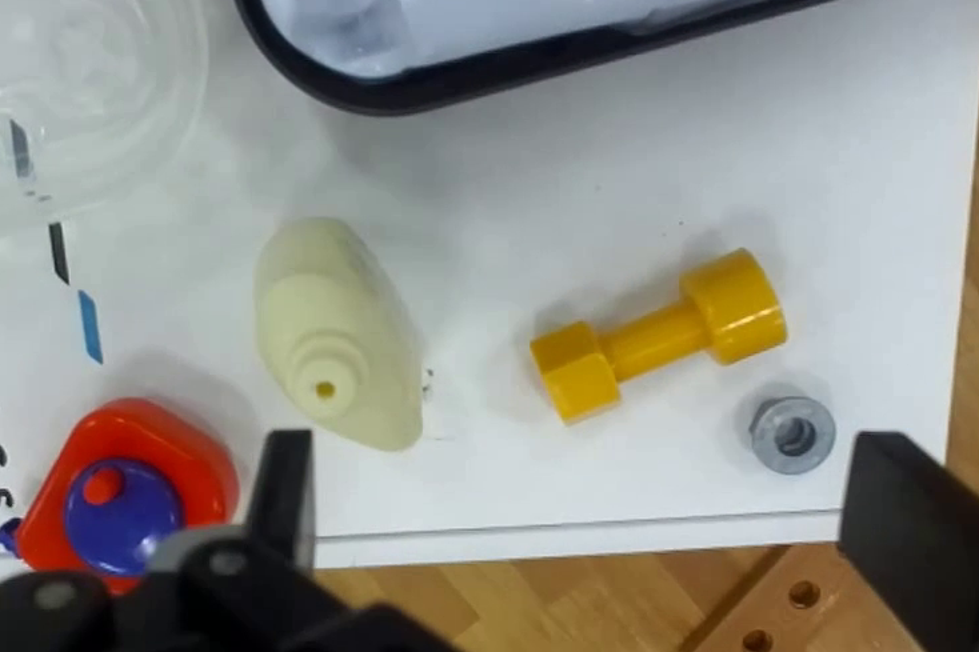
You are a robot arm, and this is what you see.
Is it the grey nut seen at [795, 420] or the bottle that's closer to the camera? The bottle
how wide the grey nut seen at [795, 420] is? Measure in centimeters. 2.5 centimetres
